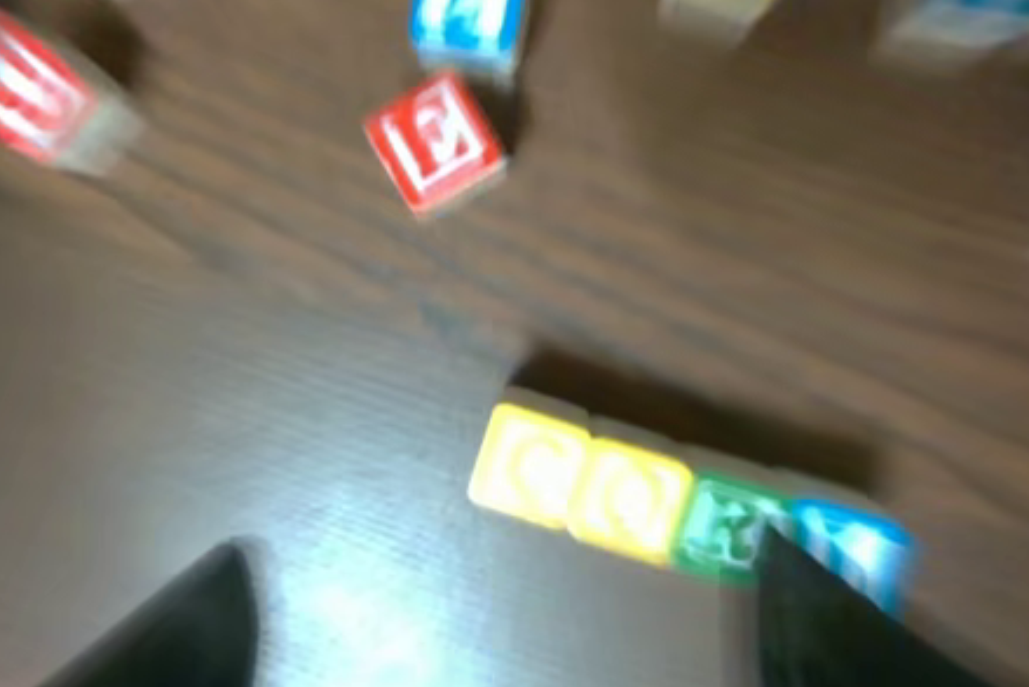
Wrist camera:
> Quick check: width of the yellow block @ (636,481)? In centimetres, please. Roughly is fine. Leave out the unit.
3
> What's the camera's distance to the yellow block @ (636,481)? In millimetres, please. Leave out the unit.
214
